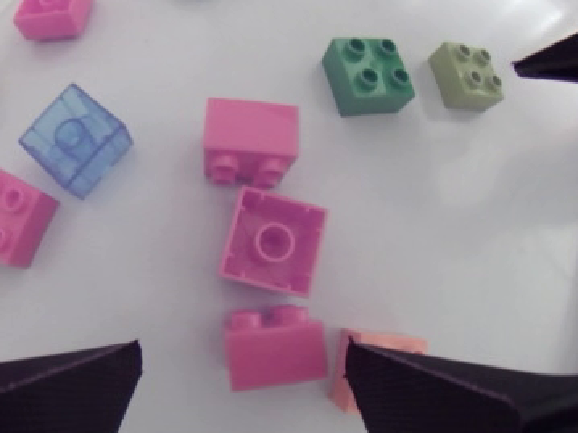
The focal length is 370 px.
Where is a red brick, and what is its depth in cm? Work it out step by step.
Position in the image: (274, 348)
Endpoints: (225, 352), (324, 339)
Size in the image = √((324 - 225)² + (352 - 339)²) = 100 px
Physical size ≈ 3.0 cm
Distance = focal length · physical size / size in the image = 370 · 3.0 / 100 = 11.1 cm
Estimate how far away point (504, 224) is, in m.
0.157
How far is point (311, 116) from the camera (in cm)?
15.0
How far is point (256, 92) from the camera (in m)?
0.148
